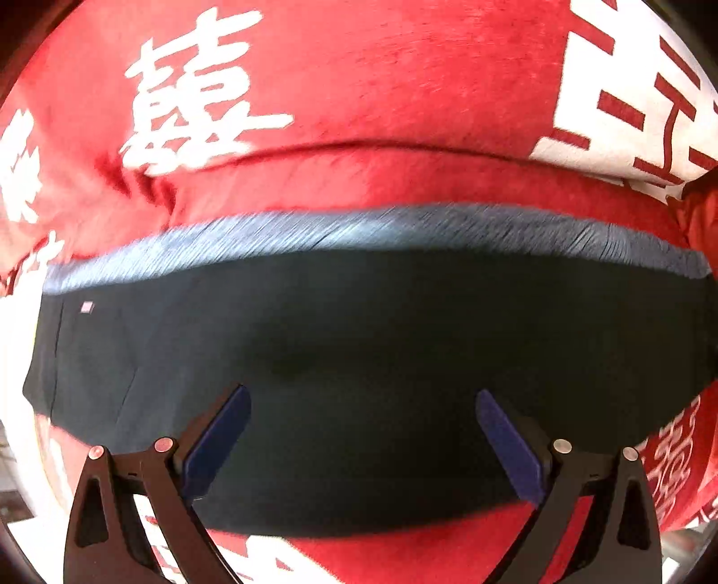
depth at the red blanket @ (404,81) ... 5.4 in
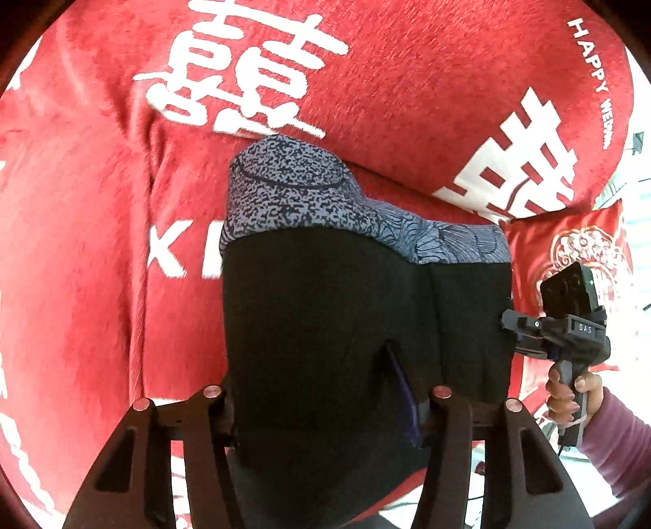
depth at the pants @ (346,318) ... 4.3 in
